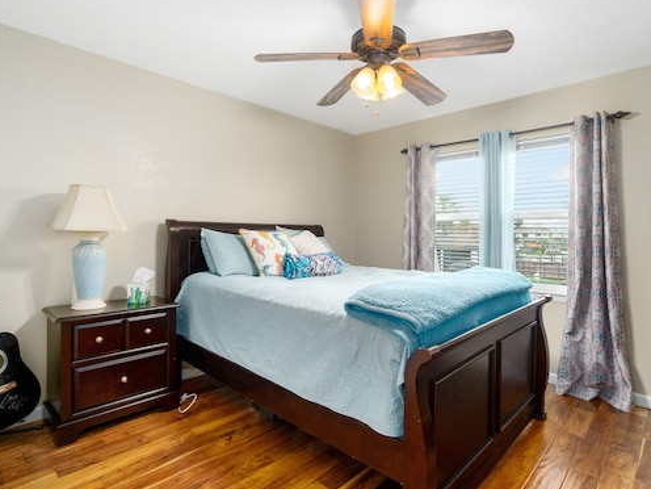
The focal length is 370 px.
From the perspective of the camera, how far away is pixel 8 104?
2.29 meters

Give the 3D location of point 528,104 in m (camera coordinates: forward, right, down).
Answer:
(3.10, 1.74, -1.20)

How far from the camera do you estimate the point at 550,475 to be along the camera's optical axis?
1.78m

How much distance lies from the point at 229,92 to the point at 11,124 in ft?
5.06

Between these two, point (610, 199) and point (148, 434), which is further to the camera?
point (610, 199)

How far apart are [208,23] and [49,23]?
0.96 metres

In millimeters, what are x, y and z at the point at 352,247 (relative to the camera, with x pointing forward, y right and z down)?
(4519, 335, 40)

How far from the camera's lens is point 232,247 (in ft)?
9.55

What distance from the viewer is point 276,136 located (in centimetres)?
369

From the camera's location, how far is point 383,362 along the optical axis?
1.42m

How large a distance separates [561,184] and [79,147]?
11.9 feet

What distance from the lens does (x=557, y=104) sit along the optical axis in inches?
116

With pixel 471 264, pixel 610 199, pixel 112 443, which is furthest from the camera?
pixel 471 264

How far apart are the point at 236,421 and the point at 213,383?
0.72 m

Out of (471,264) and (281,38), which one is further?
(471,264)

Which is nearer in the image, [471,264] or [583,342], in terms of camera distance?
[583,342]

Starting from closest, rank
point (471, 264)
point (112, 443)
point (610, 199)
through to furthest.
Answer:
point (112, 443) → point (610, 199) → point (471, 264)

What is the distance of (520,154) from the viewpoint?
320cm

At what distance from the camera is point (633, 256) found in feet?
8.54

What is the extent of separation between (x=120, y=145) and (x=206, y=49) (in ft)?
3.06

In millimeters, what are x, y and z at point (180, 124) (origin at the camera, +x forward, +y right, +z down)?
(3018, -1170, -972)

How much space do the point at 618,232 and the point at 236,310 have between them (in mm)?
2759

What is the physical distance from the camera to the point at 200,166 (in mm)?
3148
